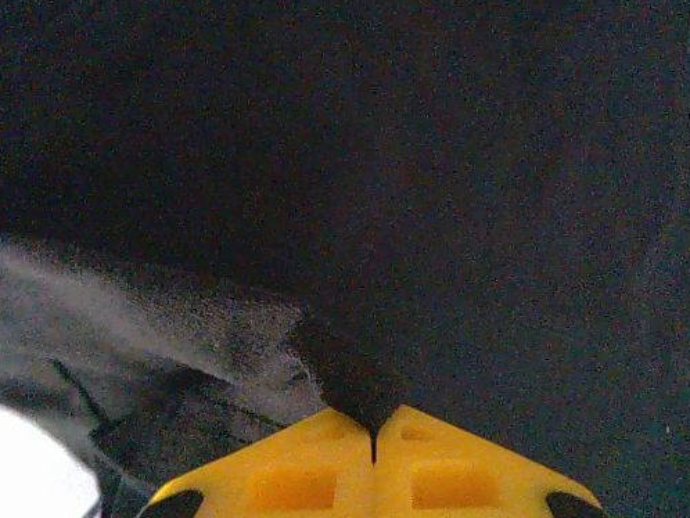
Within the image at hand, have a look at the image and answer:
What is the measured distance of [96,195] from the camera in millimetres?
206

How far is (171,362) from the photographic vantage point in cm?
18.6

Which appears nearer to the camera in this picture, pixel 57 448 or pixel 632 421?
pixel 57 448

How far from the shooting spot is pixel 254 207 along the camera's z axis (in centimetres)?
22.4

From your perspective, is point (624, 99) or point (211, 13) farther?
point (624, 99)

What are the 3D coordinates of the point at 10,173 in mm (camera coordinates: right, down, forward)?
(-121, -31, 198)

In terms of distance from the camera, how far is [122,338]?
184mm

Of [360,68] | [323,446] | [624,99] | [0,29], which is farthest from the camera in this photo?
[624,99]

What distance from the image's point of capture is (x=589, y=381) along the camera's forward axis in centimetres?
28.5

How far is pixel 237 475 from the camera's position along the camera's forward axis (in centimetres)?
6.9

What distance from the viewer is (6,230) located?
0.648 feet

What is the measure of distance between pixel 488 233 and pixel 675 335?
13.5 centimetres

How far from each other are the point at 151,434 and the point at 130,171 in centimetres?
9.6

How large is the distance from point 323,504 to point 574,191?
0.802 ft

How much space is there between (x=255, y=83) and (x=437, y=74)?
85mm

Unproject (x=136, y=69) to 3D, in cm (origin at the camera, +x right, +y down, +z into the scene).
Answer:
(-8.0, -7.3, 20.9)

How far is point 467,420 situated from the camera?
263mm

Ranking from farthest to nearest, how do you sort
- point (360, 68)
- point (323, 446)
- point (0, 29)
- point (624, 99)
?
point (624, 99) > point (360, 68) > point (0, 29) > point (323, 446)

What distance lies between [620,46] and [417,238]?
15.3cm

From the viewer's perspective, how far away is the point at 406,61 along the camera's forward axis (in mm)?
244

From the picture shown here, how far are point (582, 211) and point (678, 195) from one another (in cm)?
6.6

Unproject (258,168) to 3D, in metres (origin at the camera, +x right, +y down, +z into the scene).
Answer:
(-0.035, -0.037, 0.224)

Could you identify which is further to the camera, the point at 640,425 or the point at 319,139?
the point at 640,425
